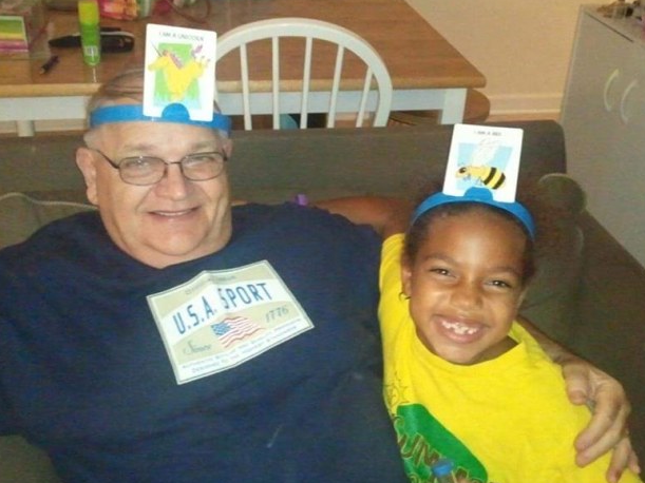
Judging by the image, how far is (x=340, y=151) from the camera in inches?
65.5

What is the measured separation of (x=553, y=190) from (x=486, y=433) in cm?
65

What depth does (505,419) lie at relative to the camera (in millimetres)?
1090

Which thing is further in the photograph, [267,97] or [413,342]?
[267,97]

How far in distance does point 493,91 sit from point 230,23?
7.16 feet

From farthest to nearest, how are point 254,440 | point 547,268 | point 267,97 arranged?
point 267,97, point 547,268, point 254,440

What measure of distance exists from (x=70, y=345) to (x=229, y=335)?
0.77ft

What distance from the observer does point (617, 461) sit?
1029 millimetres

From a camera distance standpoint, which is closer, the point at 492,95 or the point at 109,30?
the point at 109,30

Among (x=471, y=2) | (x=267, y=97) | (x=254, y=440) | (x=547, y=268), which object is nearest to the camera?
(x=254, y=440)

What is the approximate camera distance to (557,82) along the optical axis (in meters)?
4.33

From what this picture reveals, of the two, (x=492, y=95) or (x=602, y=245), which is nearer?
(x=602, y=245)

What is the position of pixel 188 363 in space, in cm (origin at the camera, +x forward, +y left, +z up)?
(114, 20, -18)

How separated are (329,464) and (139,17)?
1.81 meters

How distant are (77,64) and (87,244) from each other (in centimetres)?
101

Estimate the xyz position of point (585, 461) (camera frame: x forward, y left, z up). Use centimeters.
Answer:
(101, -35, -29)

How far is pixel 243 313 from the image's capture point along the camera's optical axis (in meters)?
1.20

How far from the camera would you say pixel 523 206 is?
122 centimetres

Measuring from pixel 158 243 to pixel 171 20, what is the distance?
4.85ft

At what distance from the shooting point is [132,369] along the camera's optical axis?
3.70 feet

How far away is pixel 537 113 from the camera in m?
4.37

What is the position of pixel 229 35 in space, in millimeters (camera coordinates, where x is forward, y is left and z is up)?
(1951, 235, 522)

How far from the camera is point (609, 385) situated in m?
1.10
